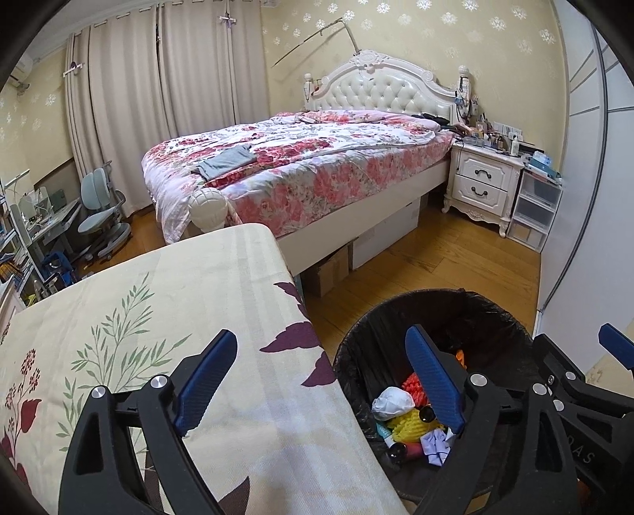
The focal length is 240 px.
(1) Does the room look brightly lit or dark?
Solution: Brightly lit
(2) Where along the depth axis is the floral-clothed counter at (158, 316), counting from the camera? No need to be exact. Tell me briefly.
Solution: 211 mm.
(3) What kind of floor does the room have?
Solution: Brown wood-look floor
(4) Distance of pixel (205, 213) from the lens? No need to be exact. Answer in a sentence.
Solution: Pixel (205, 213) sits about 479 mm away.
(5) quick q: pixel (377, 199) under 600 mm from the cam?
Solution: No.
(6) i need the depth for pixel (342, 197)
No need to be exact. Tell me briefly.
Solution: 836 mm, roughly.
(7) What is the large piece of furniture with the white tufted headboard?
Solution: A bed
